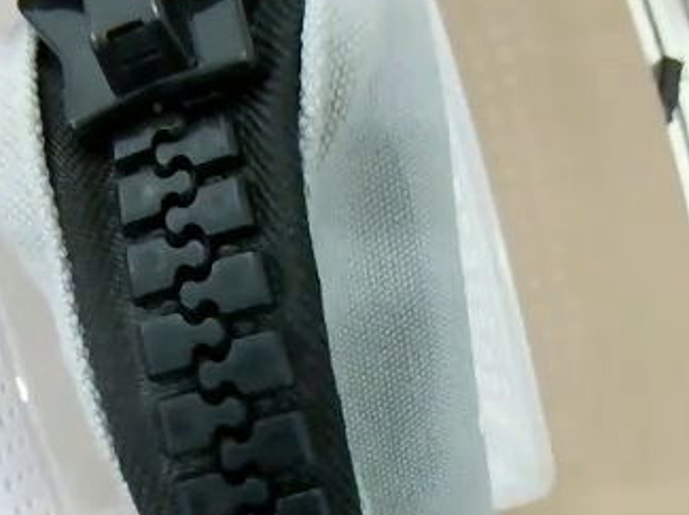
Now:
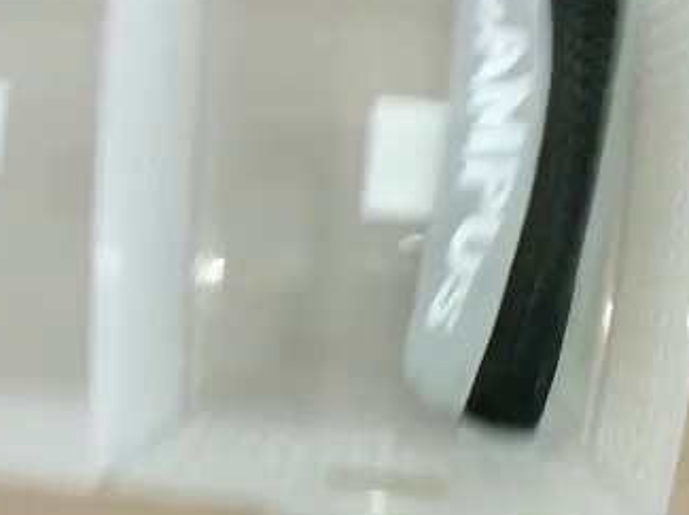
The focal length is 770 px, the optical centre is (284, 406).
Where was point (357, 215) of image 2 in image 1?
hidden
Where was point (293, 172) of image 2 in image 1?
hidden
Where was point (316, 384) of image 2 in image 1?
hidden
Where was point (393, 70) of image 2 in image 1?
hidden
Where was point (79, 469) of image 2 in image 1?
out of view
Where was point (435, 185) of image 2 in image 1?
hidden
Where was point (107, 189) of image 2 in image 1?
out of view
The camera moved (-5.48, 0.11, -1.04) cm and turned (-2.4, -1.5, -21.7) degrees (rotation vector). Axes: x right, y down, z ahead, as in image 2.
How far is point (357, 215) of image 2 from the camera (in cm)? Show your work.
Same point in image 1: hidden, so can't triangulate
Depth by eye ≈ 32.5 cm
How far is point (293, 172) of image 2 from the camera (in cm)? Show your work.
Same point in image 1: hidden, so can't triangulate
Depth by eye ≈ 32.4 cm
